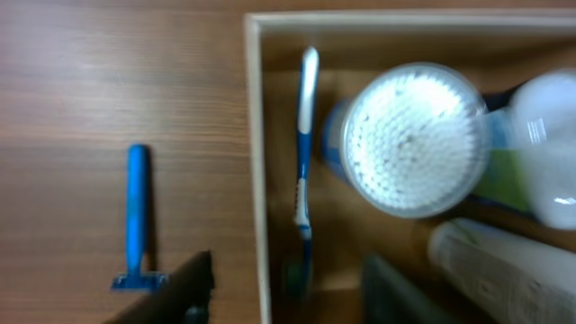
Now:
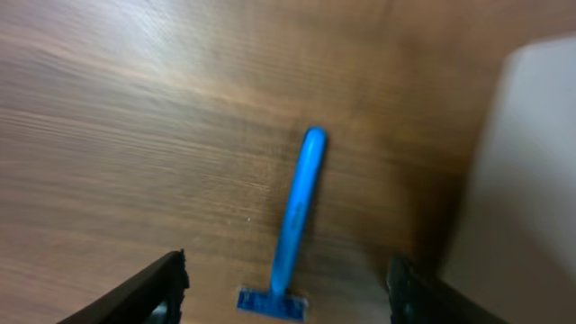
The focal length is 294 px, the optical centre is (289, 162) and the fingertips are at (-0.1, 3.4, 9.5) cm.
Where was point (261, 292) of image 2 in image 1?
[127, 274]
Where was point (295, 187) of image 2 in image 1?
[130, 186]
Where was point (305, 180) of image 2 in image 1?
[134, 179]
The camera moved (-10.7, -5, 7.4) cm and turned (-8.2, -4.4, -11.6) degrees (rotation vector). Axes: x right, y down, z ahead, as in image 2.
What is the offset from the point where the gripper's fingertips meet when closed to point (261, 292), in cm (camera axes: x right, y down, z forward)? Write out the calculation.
In image 1: (127, 274)
Lens distortion: small
With the camera's turn undone = (127, 274) rotated by (8.2, 4.4, 11.6) degrees = (147, 195)
Disparity in x = 147 - 261 = -114 px
Pixels from centre = 147 - 289 = -142 px
Depth = (focal length * move right - pixels from centre * move ahead) / disparity = (294 * (-10.7) - (-142) * 7.4) / (-114) = (-3145.8 - (-1050.8)) / (-114) = -2095 / (-114) = 18.4 cm
Right of the camera = (x - centre x) * depth / focal length = (261 - 289) * 18.4 / 294 = -1.8 cm
Down from the camera = (y - centre y) * depth / focal length = (292 - 162) * 18.4 / 294 = 8.1 cm
Offset = (right, down, depth) - fingertips = (-1.8, 8.1, 18.4) - (-0.1, 3.4, 9.5) = (-1.7, 4.7, 8.9) cm
Between the fingers? no
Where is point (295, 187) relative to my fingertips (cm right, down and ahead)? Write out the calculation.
In image 1: (130, 186)
Lens distortion: small
With the camera's turn undone = (130, 186) rotated by (8.2, 4.4, 11.6) degrees = (160, 115)
Disparity in x = 160 - 295 = -135 px
Pixels from centre = 160 - 289 = -129 px
Depth = (focal length * move right - pixels from centre * move ahead) / disparity = (294 * (-10.7) - (-129) * 7.4) / (-135) = (-3145.8 - (-954.6)) / (-135) = -2191.2 / (-135) = 16.2 cm
Right of the camera = (x - centre x) * depth / focal length = (295 - 289) * 16.2 / 294 = 0.3 cm
Down from the camera = (y - centre y) * depth / focal length = (187 - 162) * 16.2 / 294 = 1.4 cm
Offset = (right, down, depth) - fingertips = (0.3, 1.4, 16.2) - (-0.1, 3.4, 9.5) = (0.4, -2.0, 6.7) cm
Between the fingers? no
